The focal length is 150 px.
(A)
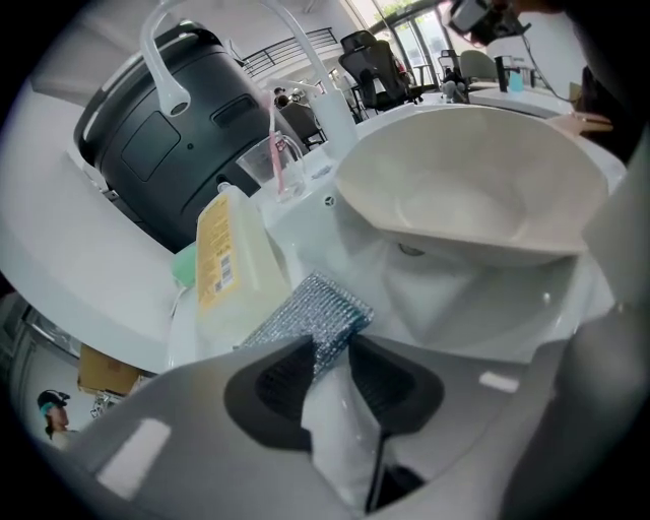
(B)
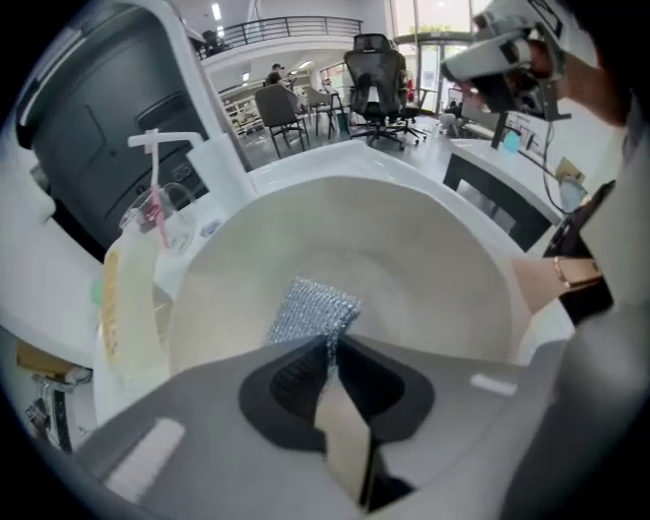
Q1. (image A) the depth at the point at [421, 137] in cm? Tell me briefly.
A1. 19.9 cm or so.

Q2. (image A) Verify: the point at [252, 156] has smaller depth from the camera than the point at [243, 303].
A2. no

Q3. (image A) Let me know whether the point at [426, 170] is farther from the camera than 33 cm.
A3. no

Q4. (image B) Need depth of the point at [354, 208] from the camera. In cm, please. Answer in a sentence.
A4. The depth is 19.1 cm.

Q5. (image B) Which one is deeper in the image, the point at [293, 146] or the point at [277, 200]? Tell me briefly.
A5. The point at [293, 146], I'd say.

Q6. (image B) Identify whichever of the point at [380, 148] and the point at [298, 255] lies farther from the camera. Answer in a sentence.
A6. I'd go with the point at [380, 148].

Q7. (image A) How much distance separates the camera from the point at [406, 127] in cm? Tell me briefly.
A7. 20.1 cm or so.

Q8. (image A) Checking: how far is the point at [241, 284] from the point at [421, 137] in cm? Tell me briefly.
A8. Around 34.4 cm.

